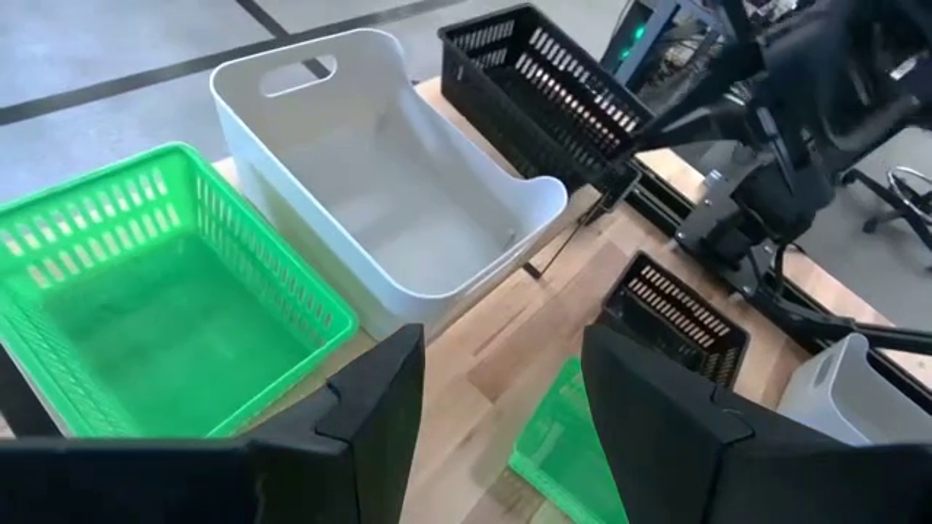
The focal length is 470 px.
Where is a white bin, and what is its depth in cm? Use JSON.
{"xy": [402, 211], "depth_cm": 35.8}
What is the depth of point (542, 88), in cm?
42.4
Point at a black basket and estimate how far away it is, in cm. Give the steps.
Pixel: (656, 310)
Edge pixels: (617, 285), (743, 351)
Size in pixels = √((743 − 617)² + (351 − 285)²) = 142 px
Physical size ≈ 15.5 cm
Depth = focal length × physical size ÷ size in pixels = 470 × 15.5 ÷ 142 = 51.3 cm
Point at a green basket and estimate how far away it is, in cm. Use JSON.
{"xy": [172, 318], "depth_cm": 26.4}
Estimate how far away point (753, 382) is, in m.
0.567
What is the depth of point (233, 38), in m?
1.840
